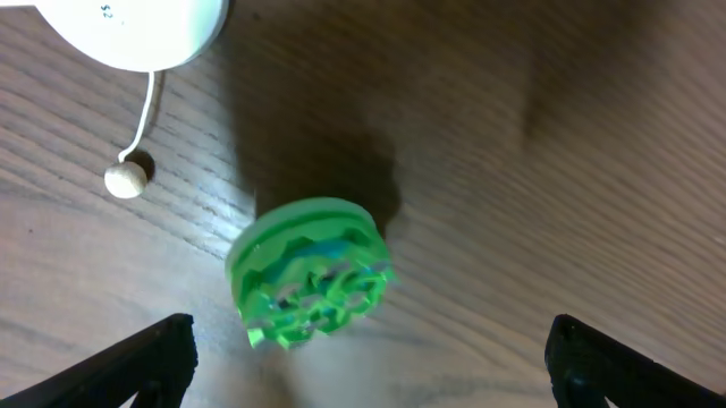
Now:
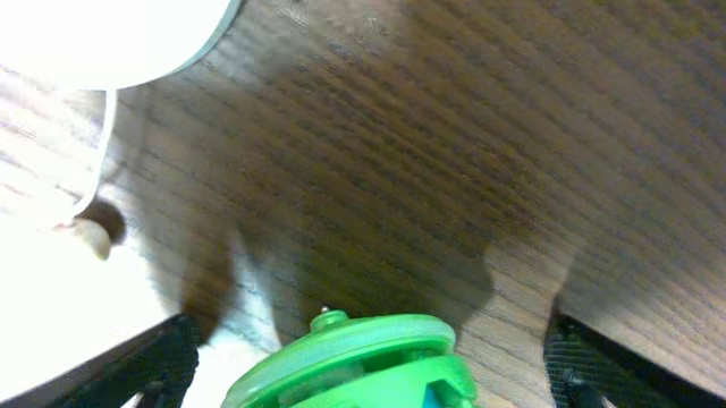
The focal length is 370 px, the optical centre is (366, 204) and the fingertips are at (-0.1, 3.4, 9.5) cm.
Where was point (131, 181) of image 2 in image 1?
[159, 136]
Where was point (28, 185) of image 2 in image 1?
[92, 142]
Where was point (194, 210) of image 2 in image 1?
[203, 154]
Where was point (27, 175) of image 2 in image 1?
[91, 135]
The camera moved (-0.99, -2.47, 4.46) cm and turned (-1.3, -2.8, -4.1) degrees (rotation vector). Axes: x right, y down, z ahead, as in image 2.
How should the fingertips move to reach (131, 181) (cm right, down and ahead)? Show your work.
Same point in image 1: (159, 136)
Lens distortion: small
Without the rotation = (159, 136) rotated by (1.3, 2.8, 4.1) degrees = (187, 115)
Parallax in y = 115 - 181 = -66 px
Pixels from centre = 115 - 204 = -89 px
Depth = (focal length * move down - pixels from centre * move ahead) / parallax = (370 * (-2.47) - (-89) * 4.46) / (-66) = (-913.9 - (-396.94)) / (-66) = -516.96 / (-66) = 7.8 cm
Right of the camera = (x - centre x) * depth / focal length = (131 - 366) * 7.8 / 370 = -5.0 cm
Down from the camera = (y - centre y) * depth / focal length = (181 - 204) * 7.8 / 370 = -0.5 cm
Offset = (right, down, depth) - fingertips = (-5.0, -0.5, 7.8) - (-0.1, 3.4, 9.5) = (-4.9, -3.9, -1.7) cm
Between the fingers? no
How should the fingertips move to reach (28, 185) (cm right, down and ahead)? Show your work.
Same point in image 1: (92, 142)
Lens distortion: small
Without the rotation = (92, 142) rotated by (1.3, 2.8, 4.1) degrees = (123, 117)
Parallax in x = 123 - 28 = 95 px
Pixels from centre = 123 - 366 = -243 px
Depth = (focal length * move right - pixels from centre * move ahead) / parallax = (370 * (-0.99) - (-243) * 4.46) / 95 = (-366.3 - (-1083.78)) / 95 = 717.48 / 95 = 7.6 cm
Right of the camera = (x - centre x) * depth / focal length = (28 - 366) * 7.6 / 370 = -6.9 cm
Down from the camera = (y - centre y) * depth / focal length = (185 - 204) * 7.6 / 370 = -0.4 cm
Offset = (right, down, depth) - fingertips = (-6.9, -0.4, 7.6) - (-0.1, 3.4, 9.5) = (-6.8, -3.8, -1.9) cm
Between the fingers? no
